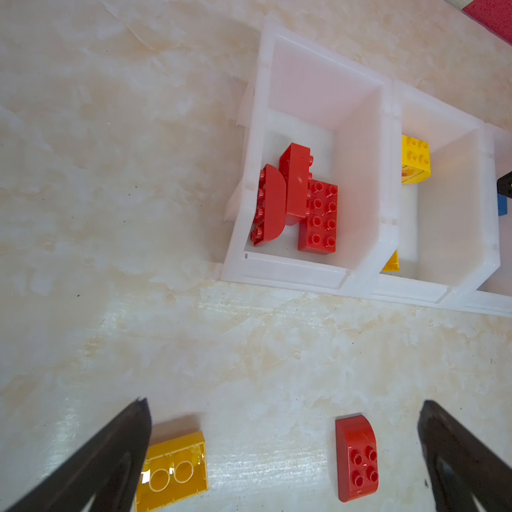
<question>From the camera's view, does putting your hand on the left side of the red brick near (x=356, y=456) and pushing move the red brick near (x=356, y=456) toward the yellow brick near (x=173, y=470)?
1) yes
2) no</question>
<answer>2</answer>
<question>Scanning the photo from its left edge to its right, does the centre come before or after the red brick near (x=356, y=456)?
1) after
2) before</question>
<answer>2</answer>
